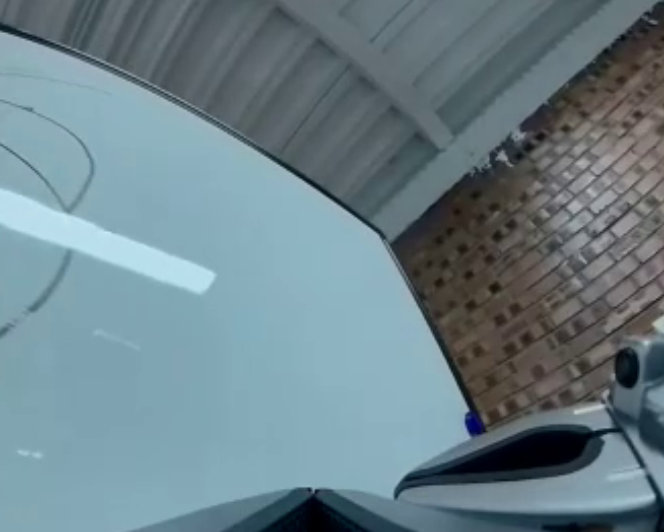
Estimate how far the whiteboard @ (179, 372) lies from the point at (59, 236) in the physical scene.
A: 8.8 cm B: 4.9 cm C: 2.7 cm
A

Which has the lower depth value, the point at (329, 78) or the whiteboard @ (179, 372)?
A: the point at (329, 78) B: the whiteboard @ (179, 372)
B

i need the depth for the point at (285, 508)
A: 11.2 cm B: 17.0 cm C: 7.4 cm D: 4.8 cm
C

Camera distance of the point at (72, 492)?
A: 1.2 cm B: 2.6 cm C: 5.6 cm
C

Distance, the point at (478, 423) to the point at (285, 508)?
A: 29.8 cm B: 49.0 cm
A

Distance of the point at (579, 303) from the lens?
A: 41.0 cm B: 90.0 cm C: 197.5 cm D: 18.7 cm
B

Is the point at (502, 171) set back farther from the camera than the point at (59, 236)?
A: No B: Yes
B

